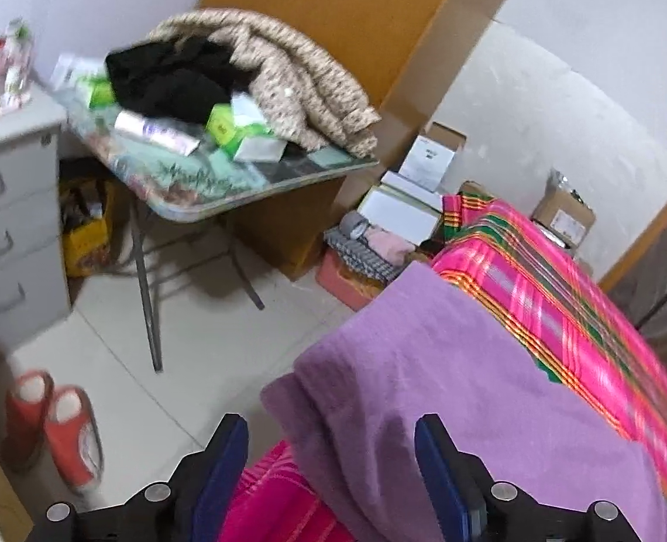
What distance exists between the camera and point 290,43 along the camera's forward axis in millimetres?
616

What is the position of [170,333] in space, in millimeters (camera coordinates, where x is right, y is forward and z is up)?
(-457, 927, -162)

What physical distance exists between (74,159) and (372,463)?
1089 mm

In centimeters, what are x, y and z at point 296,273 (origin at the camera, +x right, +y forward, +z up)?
(-12.9, 127.1, -0.6)

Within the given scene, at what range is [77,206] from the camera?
2.652 feet

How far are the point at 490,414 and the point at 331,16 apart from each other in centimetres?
102.7

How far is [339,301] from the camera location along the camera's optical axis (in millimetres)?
1312

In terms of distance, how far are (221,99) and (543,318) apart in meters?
0.622

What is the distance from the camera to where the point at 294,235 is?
3.938ft

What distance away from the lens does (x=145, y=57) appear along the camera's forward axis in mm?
516

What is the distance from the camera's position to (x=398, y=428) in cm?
13.9

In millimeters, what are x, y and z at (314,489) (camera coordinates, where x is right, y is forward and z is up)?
(-8, 121, -84)

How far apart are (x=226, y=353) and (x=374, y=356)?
88.2 centimetres

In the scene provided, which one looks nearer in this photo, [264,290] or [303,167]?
[303,167]

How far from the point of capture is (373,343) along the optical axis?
0.167 m

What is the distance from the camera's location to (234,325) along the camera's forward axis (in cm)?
104.2

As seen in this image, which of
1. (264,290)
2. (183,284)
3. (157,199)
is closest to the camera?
(157,199)

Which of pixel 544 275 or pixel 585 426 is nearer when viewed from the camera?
pixel 585 426

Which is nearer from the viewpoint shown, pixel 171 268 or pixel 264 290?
pixel 171 268

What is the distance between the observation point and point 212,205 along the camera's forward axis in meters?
0.454

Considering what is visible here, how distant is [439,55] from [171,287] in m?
1.088

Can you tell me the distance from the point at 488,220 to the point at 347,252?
2.341ft

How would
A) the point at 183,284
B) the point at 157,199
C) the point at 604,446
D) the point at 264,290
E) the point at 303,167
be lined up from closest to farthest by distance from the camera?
1. the point at 604,446
2. the point at 157,199
3. the point at 303,167
4. the point at 183,284
5. the point at 264,290
